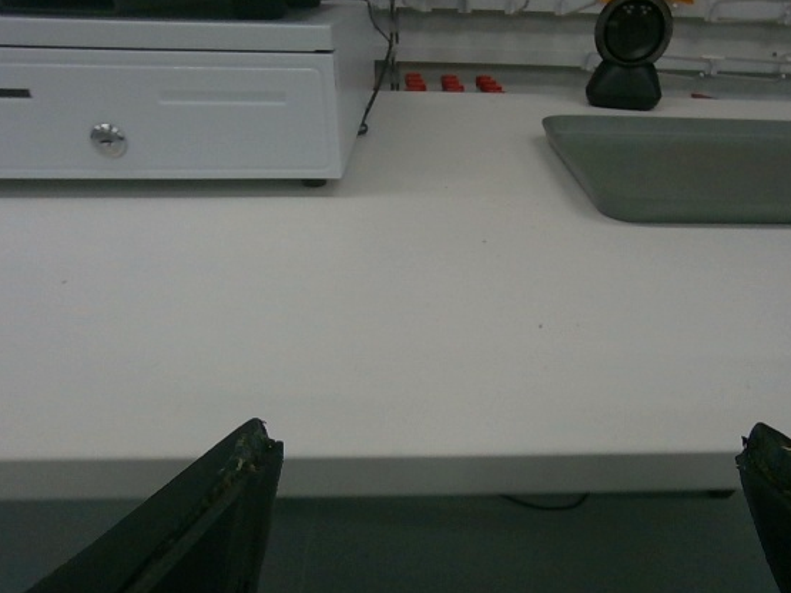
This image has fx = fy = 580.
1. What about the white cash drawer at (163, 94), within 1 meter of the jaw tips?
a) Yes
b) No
a
